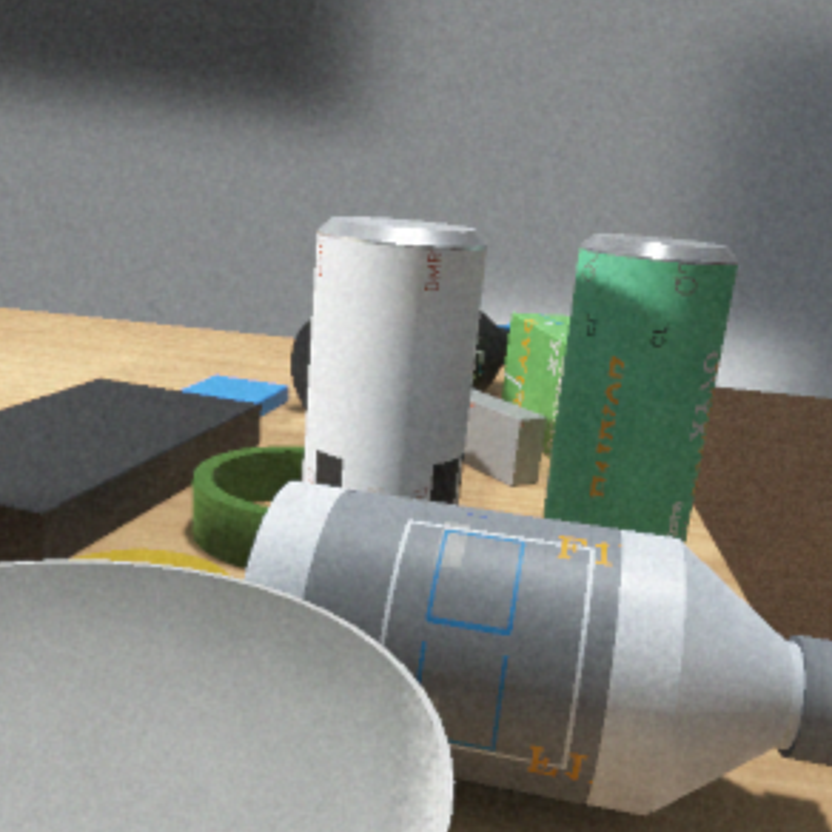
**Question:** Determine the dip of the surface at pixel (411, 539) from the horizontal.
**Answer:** Roughly 24 deg.

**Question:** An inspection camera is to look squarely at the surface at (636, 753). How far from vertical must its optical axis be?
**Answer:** Roughly 85 deg.

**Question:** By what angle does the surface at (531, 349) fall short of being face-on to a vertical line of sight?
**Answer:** Roughly 90 deg.

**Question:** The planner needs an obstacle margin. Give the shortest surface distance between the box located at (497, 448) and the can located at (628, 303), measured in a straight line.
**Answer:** Roughly 9.7 cm.

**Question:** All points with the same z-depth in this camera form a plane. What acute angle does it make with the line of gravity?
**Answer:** Roughly 15 deg.

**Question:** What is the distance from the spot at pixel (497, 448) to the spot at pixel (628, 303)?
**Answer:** Roughly 18.5 cm.

